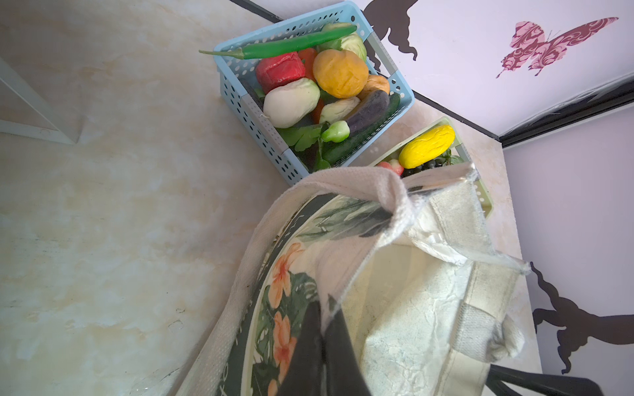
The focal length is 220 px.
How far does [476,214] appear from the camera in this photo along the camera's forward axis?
0.157 metres

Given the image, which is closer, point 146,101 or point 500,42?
point 146,101

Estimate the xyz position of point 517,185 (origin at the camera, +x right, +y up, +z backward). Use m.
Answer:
(0.644, 0.006, -0.721)

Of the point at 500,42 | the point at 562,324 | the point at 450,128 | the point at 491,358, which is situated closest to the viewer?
the point at 491,358

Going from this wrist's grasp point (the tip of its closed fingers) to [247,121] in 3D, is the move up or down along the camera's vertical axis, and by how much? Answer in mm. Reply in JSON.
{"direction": "up", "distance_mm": 140}

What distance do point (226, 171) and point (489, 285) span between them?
1.067 ft

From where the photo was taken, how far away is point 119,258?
246 millimetres

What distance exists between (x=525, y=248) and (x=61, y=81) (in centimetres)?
105.8

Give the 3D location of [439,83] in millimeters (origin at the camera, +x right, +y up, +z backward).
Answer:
(313, 257, -586)

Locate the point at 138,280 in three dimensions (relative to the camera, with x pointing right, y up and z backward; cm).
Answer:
(-20.5, -9.8, -24.9)

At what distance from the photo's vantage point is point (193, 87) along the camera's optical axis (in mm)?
324

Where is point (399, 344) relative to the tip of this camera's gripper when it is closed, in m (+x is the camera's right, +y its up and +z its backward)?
(0.073, -0.083, -0.108)

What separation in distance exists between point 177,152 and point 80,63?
0.143m

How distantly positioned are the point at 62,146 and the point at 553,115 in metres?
1.076

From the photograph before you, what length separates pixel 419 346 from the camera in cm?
20.1

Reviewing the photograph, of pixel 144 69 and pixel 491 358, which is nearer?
pixel 491 358

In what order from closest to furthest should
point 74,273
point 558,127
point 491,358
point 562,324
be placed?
point 491,358, point 74,273, point 562,324, point 558,127

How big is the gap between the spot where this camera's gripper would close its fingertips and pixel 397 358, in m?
0.160

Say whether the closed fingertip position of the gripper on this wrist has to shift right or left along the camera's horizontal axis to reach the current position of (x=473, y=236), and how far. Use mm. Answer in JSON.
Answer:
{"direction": "right", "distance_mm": 118}

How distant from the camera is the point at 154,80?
302mm

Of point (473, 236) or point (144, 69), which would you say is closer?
point (473, 236)

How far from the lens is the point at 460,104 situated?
0.643 meters

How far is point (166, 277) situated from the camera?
0.261 metres

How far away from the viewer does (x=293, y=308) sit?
0.098 m

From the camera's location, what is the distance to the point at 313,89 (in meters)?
0.338

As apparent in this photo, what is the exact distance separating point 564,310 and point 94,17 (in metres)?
1.104

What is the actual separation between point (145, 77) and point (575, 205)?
990mm
